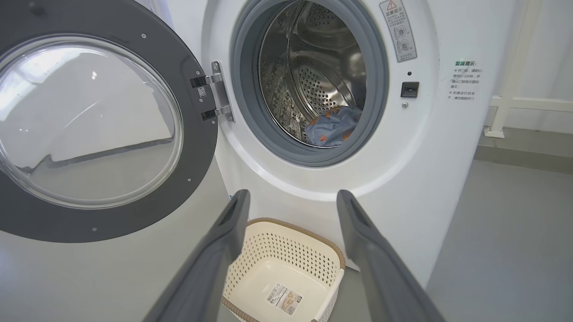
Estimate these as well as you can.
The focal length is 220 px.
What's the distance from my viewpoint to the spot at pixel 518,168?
33.0 in
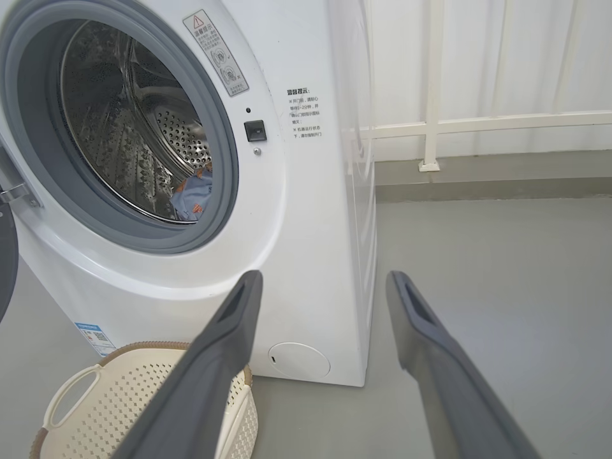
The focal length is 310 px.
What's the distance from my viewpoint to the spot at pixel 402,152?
44.4 in
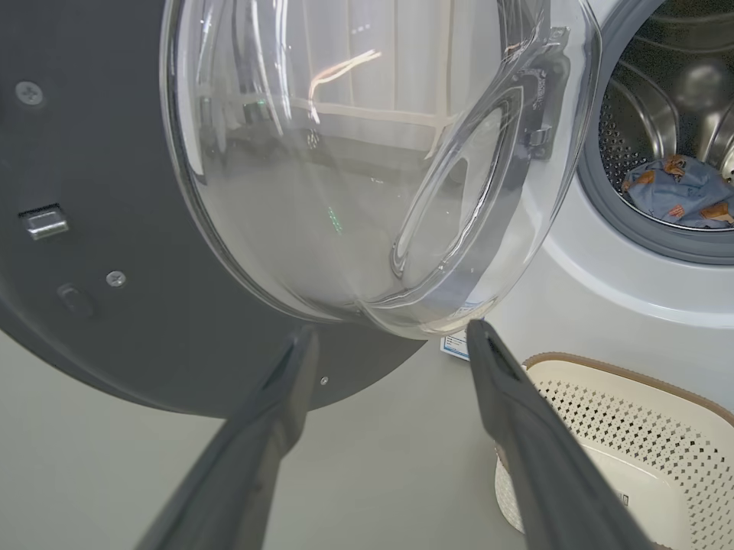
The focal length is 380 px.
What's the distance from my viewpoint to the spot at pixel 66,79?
5.2 in
